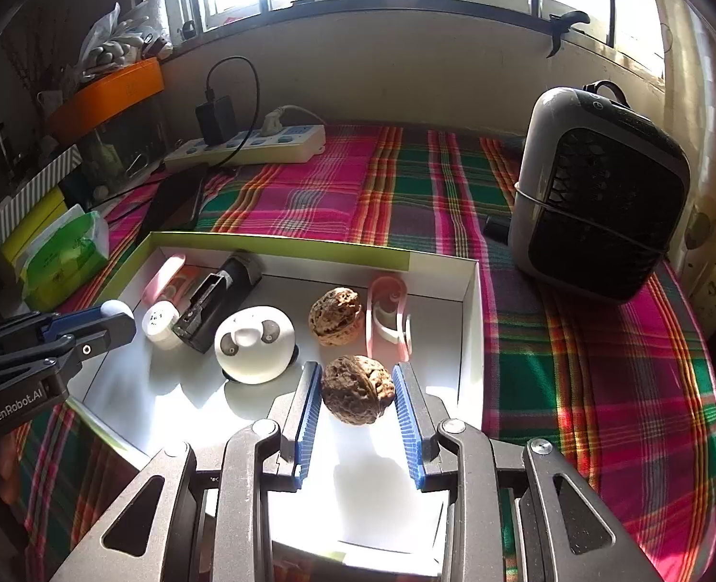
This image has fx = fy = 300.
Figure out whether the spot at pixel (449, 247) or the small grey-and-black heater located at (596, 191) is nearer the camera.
small grey-and-black heater located at (596, 191)

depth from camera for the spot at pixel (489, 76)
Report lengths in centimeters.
31.4

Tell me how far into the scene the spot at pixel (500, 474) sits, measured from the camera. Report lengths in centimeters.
6.3

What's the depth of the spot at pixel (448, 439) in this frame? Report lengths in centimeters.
7.3

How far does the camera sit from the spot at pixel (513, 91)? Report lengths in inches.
12.6

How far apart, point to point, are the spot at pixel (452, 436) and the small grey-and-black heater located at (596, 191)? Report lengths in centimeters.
14.8

